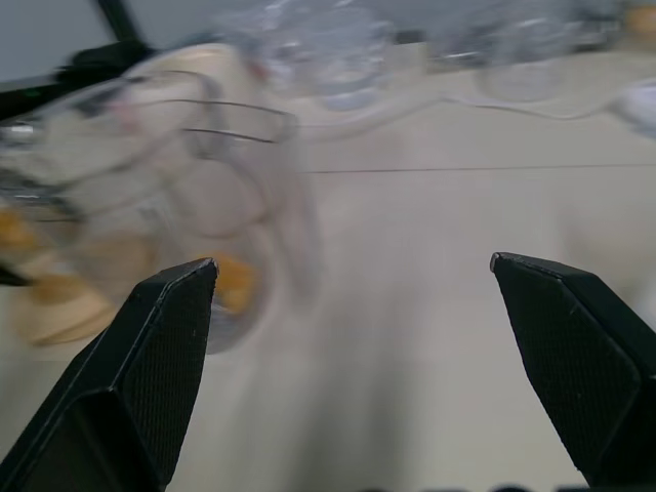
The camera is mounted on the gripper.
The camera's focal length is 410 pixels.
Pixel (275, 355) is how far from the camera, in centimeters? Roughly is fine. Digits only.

29

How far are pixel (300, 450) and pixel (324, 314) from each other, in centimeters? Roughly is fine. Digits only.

10

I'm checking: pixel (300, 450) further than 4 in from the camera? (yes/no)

Yes

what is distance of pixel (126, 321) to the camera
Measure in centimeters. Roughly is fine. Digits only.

7

